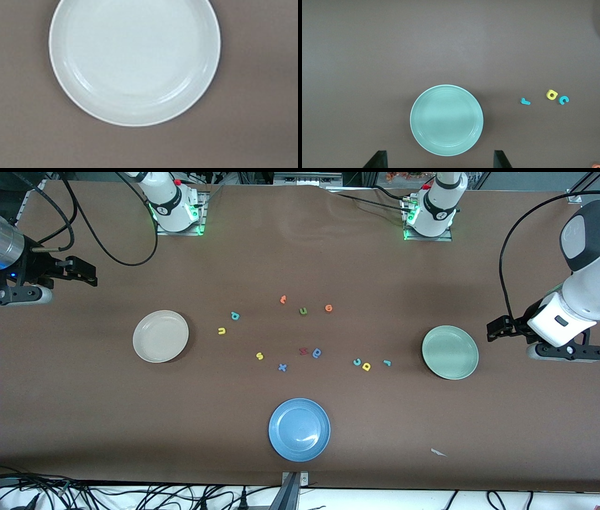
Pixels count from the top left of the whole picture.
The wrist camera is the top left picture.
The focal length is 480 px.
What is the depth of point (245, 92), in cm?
59.8
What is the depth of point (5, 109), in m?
0.599
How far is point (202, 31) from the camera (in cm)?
56.4
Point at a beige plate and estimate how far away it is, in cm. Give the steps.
Pixel: (136, 42)
Endpoints: (49, 43), (220, 43)
Size in the image = 220 - 49 = 171 px
True size ≈ 19.9 cm
Distance from the camera = focal length × true size / size in the image = 480 × 19.9 / 171 = 55.9 cm
